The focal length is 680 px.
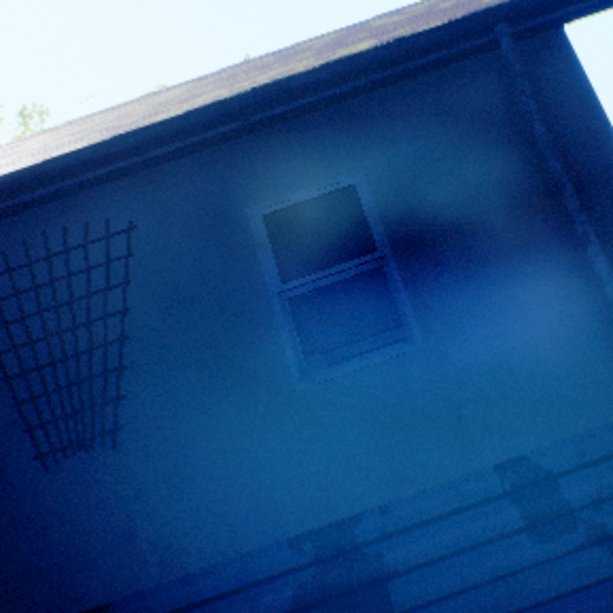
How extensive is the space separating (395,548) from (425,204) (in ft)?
8.56

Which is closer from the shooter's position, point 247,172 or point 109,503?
point 109,503

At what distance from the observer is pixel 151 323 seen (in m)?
5.77

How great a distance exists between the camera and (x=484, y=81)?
5576 mm

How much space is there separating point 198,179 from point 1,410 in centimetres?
240

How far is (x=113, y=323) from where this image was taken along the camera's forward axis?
585cm

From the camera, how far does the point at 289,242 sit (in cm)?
1421

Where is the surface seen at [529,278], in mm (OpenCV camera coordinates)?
(1749, -220, 5110)

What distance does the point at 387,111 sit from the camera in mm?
5727

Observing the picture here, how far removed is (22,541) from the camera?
18.4ft

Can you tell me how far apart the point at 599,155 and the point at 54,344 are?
4.70 meters

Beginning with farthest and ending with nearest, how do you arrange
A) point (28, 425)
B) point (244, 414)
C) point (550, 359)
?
point (28, 425) > point (244, 414) > point (550, 359)

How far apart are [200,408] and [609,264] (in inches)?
132

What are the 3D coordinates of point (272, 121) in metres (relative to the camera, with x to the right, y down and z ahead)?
(-0.27, -1.62, 5.87)

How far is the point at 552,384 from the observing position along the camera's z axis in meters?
4.90

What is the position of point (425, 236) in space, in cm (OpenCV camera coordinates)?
(98, -58, 539)

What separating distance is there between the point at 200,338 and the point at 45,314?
4.44ft

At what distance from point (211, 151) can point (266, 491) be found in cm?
287

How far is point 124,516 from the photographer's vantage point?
5.46 meters

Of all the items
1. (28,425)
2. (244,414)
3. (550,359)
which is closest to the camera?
(550,359)

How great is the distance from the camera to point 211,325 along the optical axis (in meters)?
5.65

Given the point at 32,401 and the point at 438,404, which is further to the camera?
the point at 32,401

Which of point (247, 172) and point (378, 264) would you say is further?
point (247, 172)
